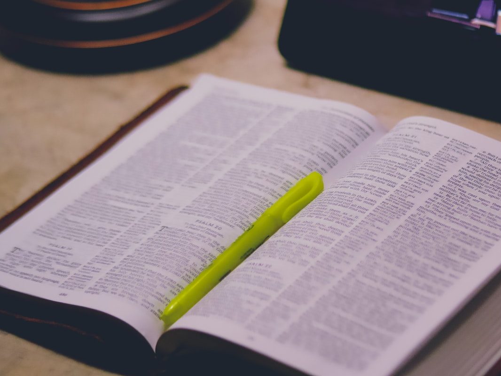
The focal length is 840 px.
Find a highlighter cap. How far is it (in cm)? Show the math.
Location: (297, 197)
Edge pixels: (272, 216), (321, 177)
Span in pixels = √((321 − 272)² + (216 − 177)²) = 63 px
Real span ≈ 3.7 cm
Depth = focal length × real span / span in pixels = 840 × 3.7 / 63 = 49.3 cm
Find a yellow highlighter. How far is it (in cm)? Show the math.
Location: (245, 245)
Edge pixels: (162, 321), (320, 175)
Span in pixels = √((320 − 162)² + (321 − 175)²) = 215 px
Real span ≈ 12.2 cm
Depth = focal length × real span / span in pixels = 840 × 12.2 / 215 = 47.7 cm
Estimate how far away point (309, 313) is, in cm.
41.5
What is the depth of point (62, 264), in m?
0.479
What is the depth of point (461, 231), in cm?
45.0
